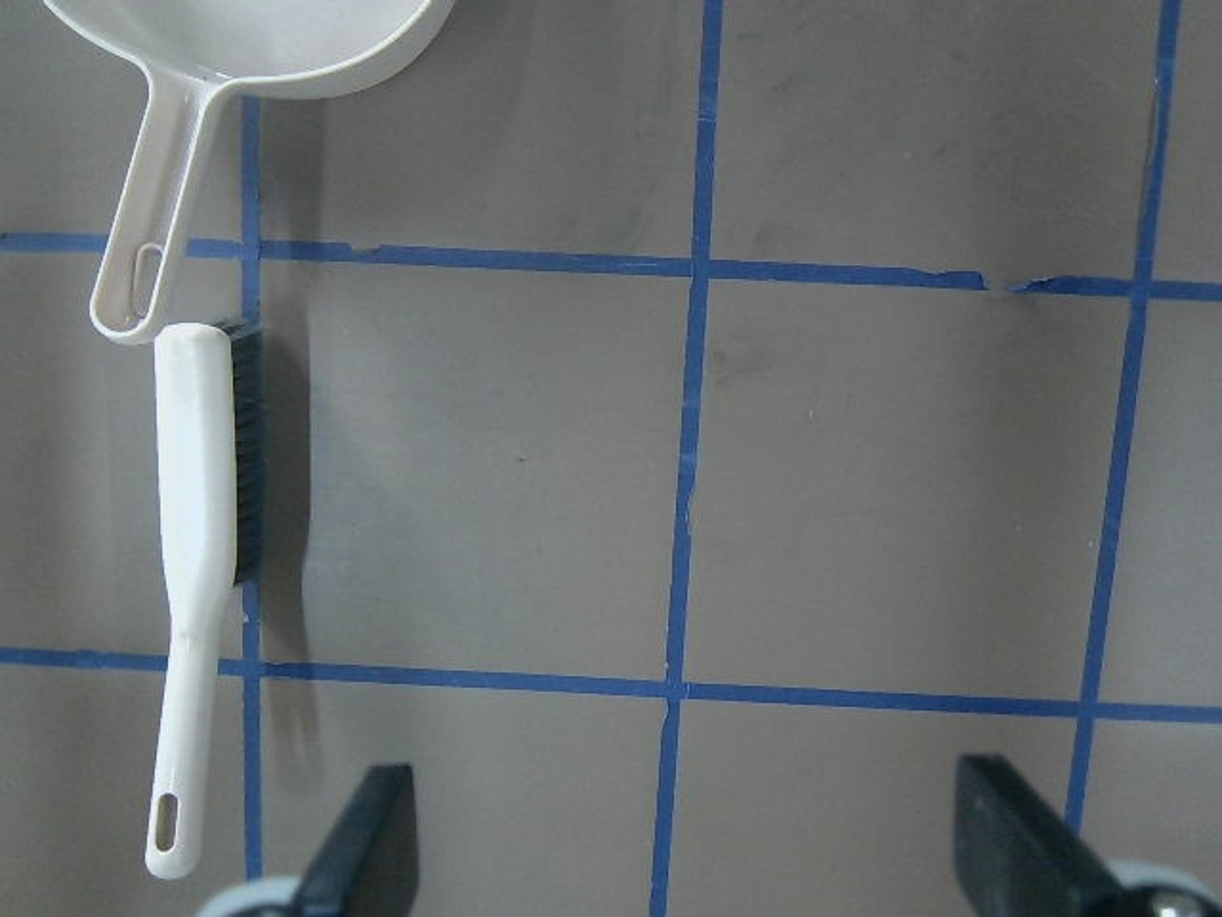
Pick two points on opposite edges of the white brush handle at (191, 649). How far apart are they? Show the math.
Real size: about 27.3 cm
Edges: (187, 872), (198, 326)
Size in pixels = sqrt((198 - 187)^2 + (872 - 326)^2) = 546 px
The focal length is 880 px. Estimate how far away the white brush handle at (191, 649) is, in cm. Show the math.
Depth = focal length * real size / size in pixels = 880 * 27.3 / 546 = 44.0 cm
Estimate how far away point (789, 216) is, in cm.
47.2
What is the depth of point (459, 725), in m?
0.514
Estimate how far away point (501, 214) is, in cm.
47.5
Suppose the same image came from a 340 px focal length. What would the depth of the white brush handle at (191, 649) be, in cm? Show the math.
Depth = focal length * real size / size in pixels = 340 * 27.3 / 546 = 17.0 cm
